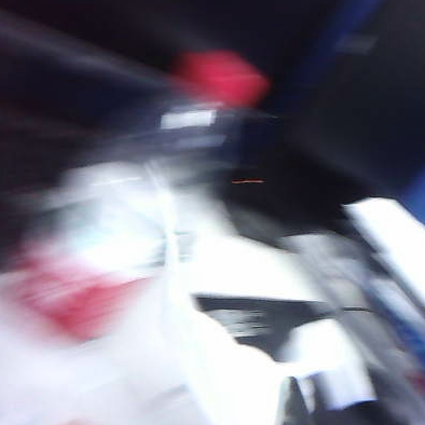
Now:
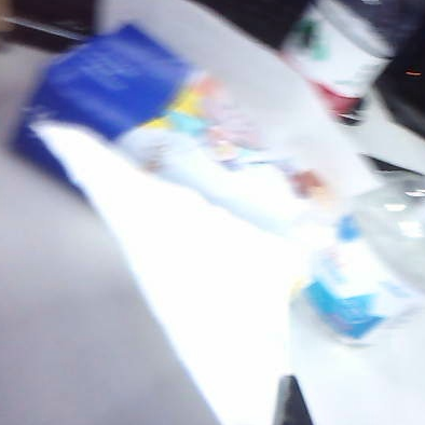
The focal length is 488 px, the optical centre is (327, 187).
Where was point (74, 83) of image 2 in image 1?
out of view
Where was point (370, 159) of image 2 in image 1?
[200, 299]
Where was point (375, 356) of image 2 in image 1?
out of view
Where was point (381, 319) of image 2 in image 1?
out of view
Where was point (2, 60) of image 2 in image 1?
out of view
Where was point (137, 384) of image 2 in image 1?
out of view
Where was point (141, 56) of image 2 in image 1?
out of view
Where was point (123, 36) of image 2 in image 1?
out of view
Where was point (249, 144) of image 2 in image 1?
out of view
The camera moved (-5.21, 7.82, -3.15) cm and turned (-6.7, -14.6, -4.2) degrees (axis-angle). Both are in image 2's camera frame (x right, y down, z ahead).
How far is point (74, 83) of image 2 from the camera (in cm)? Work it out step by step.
Same point in image 1: out of view, so can't triangulate
Depth by eye ≈ 22.5 cm
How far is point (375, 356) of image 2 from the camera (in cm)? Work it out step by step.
Same point in image 1: out of view, so can't triangulate
Depth by eye ≈ 32.0 cm
